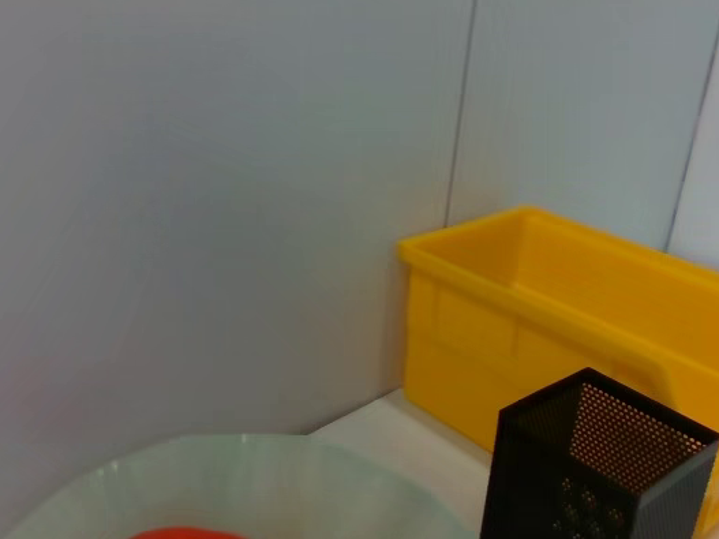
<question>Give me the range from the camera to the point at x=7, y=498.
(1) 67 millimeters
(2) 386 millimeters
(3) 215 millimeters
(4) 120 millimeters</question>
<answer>2</answer>
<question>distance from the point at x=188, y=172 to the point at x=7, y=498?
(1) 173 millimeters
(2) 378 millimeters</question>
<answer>1</answer>
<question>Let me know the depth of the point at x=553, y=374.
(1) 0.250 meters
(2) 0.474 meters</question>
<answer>2</answer>
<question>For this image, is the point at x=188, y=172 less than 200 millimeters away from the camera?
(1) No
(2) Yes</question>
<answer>1</answer>
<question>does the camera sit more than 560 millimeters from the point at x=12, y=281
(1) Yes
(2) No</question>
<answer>2</answer>
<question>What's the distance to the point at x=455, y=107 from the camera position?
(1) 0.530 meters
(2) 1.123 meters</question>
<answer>1</answer>
